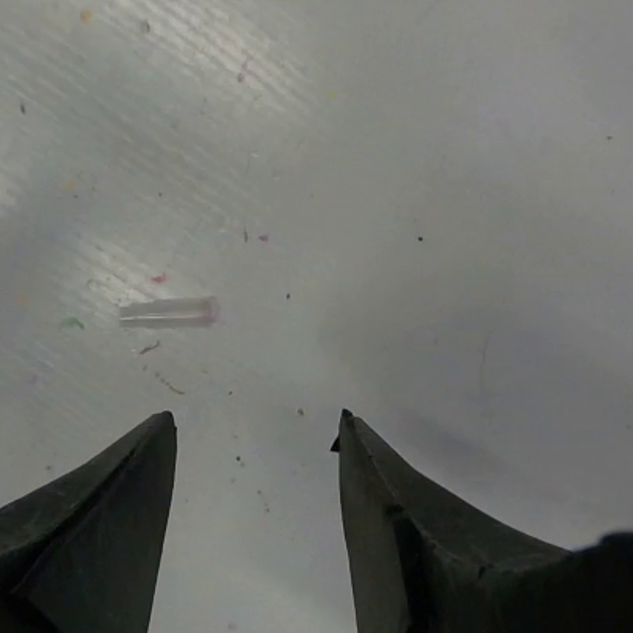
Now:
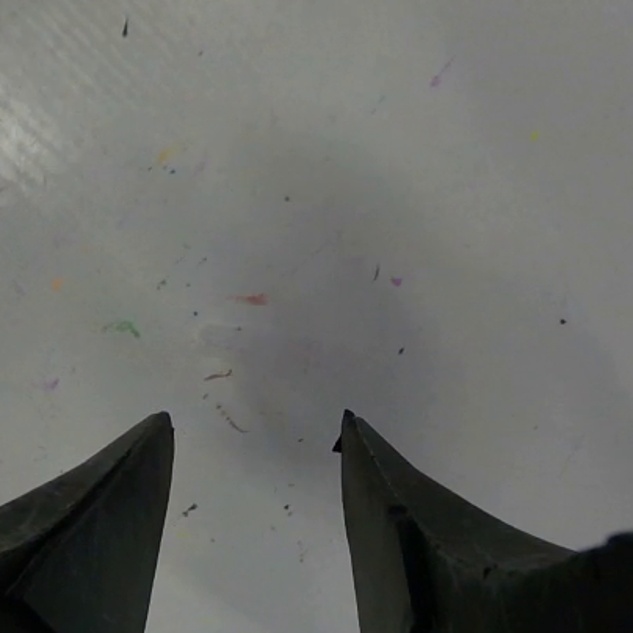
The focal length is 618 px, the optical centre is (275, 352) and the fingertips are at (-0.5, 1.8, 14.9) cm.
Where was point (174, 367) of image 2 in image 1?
[114, 348]
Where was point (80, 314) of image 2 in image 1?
[40, 319]
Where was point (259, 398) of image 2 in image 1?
[186, 361]
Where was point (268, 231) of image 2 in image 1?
[153, 222]
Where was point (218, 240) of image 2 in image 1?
[120, 239]
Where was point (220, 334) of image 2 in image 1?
[140, 313]
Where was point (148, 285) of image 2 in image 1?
[80, 286]
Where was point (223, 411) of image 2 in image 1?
[161, 378]
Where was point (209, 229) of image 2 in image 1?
[111, 232]
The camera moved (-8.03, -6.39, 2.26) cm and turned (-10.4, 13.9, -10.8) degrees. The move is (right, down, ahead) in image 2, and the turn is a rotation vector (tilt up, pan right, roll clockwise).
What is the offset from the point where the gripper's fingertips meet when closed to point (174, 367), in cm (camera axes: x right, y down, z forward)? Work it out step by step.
Same point in image 1: (114, 348)
Lens distortion: small
Corrected for the turn = (114, 348) rotated by (10.4, -13.9, 10.8) degrees = (-51, 179)
Parallax in x = -51 - 174 = -225 px
Pixels from centre = -51 - 275 = -326 px
Depth = (focal length * move right - pixels from centre * move ahead) / parallax = (618 * (-8.03) - (-326) * 2.26) / (-225) = (-4962.54 - (-736.76)) / (-225) = -4225.78 / (-225) = 18.8 cm
Right of the camera = (x - centre x) * depth / focal length = (174 - 275) * 18.8 / 618 = -3.1 cm
Down from the camera = (y - centre y) * depth / focal length = (367 - 352) * 18.8 / 618 = 0.5 cm
From the fingertips = (right, down, depth) - fingertips = (-3.1, 0.5, 18.8) - (-0.5, 1.8, 14.9) = (-2.6, -1.3, 3.9) cm
Between the fingers? no
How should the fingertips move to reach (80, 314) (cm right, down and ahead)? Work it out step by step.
Same point in image 1: (40, 319)
Lens distortion: small
Corrected for the turn = (40, 319) rotated by (10.4, -13.9, 10.8) degrees = (-141, 124)
Parallax in x = -141 - 80 = -221 px
Pixels from centre = -141 - 275 = -416 px
Depth = (focal length * move right - pixels from centre * move ahead) / parallax = (618 * (-8.03) - (-416) * 2.26) / (-221) = (-4962.54 - (-940.16)) / (-221) = -4022.38 / (-221) = 18.2 cm
Right of the camera = (x - centre x) * depth / focal length = (80 - 275) * 18.2 / 618 = -5.7 cm
Down from the camera = (y - centre y) * depth / focal length = (314 - 352) * 18.2 / 618 = -1.1 cm
From the fingertips = (right, down, depth) - fingertips = (-5.7, -1.1, 18.2) - (-0.5, 1.8, 14.9) = (-5.2, -2.9, 3.3) cm
Between the fingers? no
